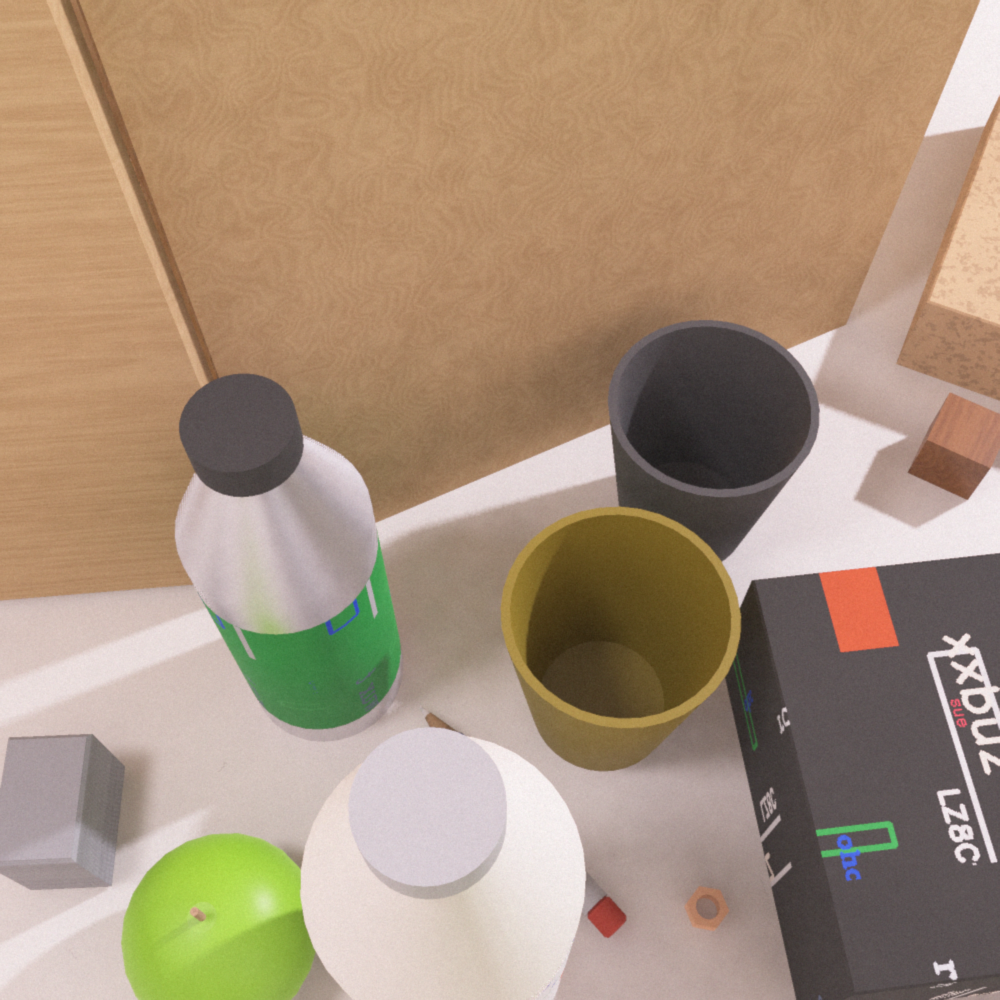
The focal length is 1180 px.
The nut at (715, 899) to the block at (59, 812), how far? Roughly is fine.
225 mm
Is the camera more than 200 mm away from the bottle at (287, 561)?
Yes
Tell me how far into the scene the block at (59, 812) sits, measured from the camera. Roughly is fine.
390 mm
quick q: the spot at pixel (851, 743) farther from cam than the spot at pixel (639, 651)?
No
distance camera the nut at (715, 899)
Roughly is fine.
412 mm
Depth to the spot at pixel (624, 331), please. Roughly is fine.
455 mm
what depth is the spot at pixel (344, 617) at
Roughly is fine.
360 mm
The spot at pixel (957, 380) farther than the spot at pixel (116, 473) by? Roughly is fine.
123 mm
